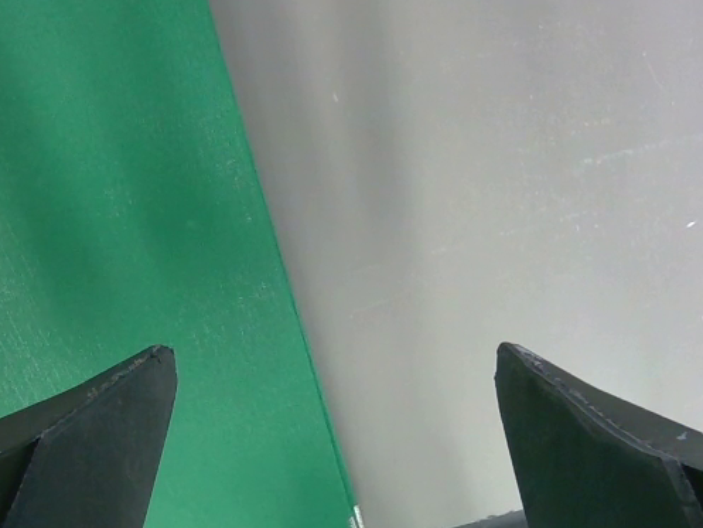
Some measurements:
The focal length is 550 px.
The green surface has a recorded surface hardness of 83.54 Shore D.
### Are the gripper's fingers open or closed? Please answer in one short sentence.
The gripper's fingers are open.

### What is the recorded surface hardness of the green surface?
83.54 Shore D

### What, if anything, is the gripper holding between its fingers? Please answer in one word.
Nothing

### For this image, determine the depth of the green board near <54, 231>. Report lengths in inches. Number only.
7.9

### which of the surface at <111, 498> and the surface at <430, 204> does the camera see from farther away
surface at <430, 204>

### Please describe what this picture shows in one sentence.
Two dark gripper fingers appear at the lower corners of the view, in front of a flat green surface on the left and a scuffed, light grey surface on the right.

